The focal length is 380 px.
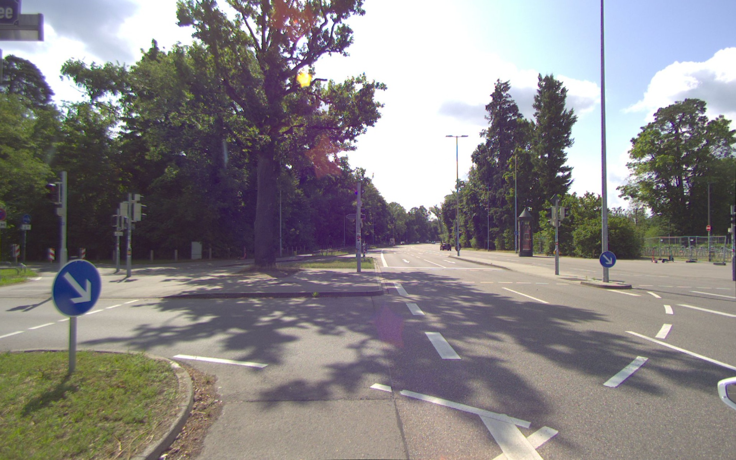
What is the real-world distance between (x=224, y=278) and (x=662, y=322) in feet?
41.9

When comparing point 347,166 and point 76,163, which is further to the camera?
point 347,166

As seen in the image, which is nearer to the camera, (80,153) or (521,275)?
(521,275)

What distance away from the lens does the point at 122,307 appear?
899 centimetres

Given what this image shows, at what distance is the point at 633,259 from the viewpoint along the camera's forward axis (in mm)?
30393

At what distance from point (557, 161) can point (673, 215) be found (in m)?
19.7

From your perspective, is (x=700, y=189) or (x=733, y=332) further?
(x=700, y=189)

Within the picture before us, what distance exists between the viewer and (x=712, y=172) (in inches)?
2055

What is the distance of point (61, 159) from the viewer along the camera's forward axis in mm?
32615

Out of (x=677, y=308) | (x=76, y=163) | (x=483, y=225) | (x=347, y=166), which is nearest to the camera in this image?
(x=677, y=308)

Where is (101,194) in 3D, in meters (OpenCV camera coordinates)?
(-22.54, -3.08, 31.56)

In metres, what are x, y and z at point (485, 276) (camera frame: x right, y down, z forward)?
(4.46, 1.66, 14.73)

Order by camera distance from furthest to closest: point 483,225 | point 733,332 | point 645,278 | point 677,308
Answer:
1. point 483,225
2. point 645,278
3. point 677,308
4. point 733,332

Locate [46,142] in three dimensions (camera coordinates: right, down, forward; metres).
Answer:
(-28.50, -7.62, 33.12)

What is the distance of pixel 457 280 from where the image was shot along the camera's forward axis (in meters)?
13.9

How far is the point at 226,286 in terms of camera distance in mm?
11497

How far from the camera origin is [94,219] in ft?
100.0

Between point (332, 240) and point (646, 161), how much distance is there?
49.9 m

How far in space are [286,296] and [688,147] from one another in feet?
218

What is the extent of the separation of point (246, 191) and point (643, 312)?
29.7m

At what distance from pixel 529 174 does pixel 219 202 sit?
46278 millimetres

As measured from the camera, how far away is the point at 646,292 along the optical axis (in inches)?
432

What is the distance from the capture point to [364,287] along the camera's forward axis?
10939 mm
